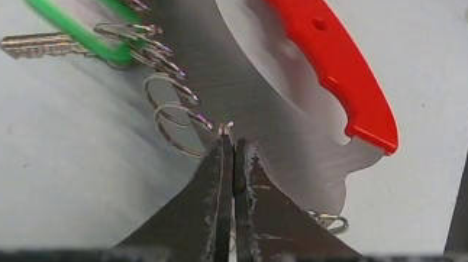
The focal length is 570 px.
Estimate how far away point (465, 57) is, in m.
0.282
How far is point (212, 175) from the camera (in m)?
0.111
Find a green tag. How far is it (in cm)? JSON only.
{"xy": [71, 0], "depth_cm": 20.5}
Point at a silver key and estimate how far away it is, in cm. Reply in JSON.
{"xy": [36, 44], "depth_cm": 19.4}
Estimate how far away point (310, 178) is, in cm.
19.8
